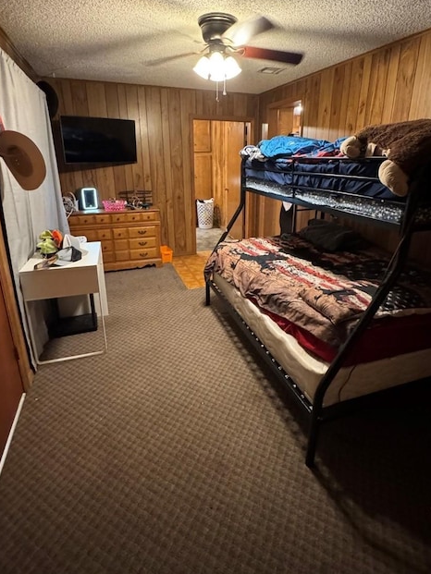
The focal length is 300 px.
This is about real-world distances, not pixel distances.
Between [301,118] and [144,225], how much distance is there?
243 cm

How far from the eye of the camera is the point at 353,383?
155 centimetres

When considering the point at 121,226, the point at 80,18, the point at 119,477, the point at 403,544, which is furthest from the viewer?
the point at 121,226

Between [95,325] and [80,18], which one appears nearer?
[80,18]

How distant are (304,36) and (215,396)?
2.79 meters

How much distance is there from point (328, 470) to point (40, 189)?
2.93 m

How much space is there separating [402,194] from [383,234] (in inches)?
70.0

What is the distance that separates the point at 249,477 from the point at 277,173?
207 centimetres

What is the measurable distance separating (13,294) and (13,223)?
47 centimetres

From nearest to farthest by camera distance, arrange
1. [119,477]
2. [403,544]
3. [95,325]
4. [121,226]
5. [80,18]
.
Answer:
[403,544]
[119,477]
[80,18]
[95,325]
[121,226]

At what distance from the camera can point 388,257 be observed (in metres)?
2.51

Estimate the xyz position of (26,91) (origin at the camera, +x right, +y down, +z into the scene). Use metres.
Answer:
(-1.57, -1.64, 2.41)

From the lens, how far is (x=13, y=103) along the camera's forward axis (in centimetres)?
211

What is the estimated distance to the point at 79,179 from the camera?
4.05 m

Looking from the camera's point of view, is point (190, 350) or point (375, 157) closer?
point (375, 157)

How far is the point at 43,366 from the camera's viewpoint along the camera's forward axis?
2421 mm

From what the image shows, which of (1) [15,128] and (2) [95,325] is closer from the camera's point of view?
(1) [15,128]

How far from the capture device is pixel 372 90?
2530 mm

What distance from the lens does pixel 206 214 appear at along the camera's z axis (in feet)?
20.9

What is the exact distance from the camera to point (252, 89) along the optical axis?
394 centimetres

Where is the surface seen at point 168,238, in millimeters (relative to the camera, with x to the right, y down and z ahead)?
(-710, -803, 4706)

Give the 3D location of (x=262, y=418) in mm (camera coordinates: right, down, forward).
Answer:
(291, 772, 1950)

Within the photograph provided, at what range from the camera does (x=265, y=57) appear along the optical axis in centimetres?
198
